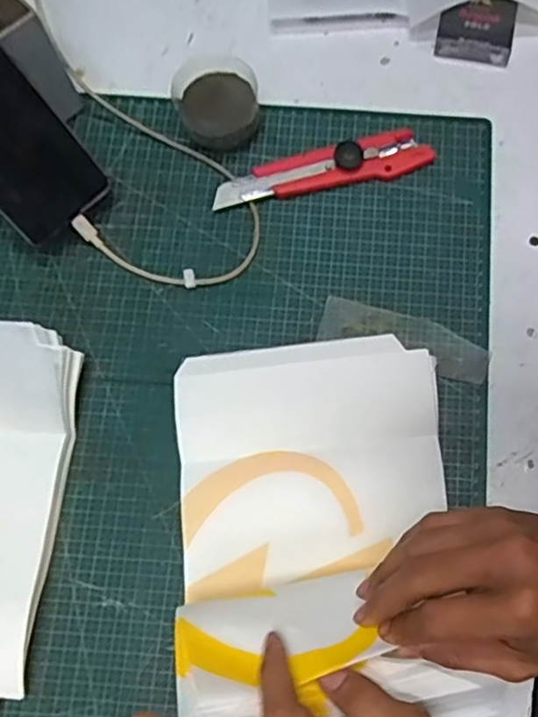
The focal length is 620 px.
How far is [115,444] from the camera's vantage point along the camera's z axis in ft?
1.480

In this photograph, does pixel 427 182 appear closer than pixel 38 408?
No

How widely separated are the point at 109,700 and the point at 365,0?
0.580 meters

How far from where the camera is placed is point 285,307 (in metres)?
0.478

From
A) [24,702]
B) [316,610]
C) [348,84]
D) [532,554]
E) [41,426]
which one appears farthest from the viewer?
[348,84]

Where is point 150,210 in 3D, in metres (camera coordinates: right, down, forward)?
(-0.085, -0.104, 0.528)

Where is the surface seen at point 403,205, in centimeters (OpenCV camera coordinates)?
(10.8, -11.1, 50.1)

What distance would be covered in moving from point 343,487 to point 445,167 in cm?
27.0

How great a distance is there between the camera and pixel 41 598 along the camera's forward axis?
1.343 feet

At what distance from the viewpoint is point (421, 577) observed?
0.282m

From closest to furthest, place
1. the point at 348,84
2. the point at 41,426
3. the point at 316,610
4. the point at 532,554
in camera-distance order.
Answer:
the point at 532,554
the point at 316,610
the point at 41,426
the point at 348,84

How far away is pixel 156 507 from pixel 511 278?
309 millimetres

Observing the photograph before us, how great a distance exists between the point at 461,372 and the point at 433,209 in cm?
13.5

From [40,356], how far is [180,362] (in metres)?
0.090

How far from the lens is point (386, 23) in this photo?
0.577 m

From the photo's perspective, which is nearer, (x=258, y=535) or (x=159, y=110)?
(x=258, y=535)

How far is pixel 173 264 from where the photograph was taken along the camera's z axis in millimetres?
502

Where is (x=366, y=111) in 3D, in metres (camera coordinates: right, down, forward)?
(0.085, -0.191, 0.545)

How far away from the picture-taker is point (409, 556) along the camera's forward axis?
0.975ft

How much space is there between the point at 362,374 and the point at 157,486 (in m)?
0.160

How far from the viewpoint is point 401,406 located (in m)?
0.416

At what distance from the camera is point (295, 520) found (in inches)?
15.60

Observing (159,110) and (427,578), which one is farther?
(159,110)
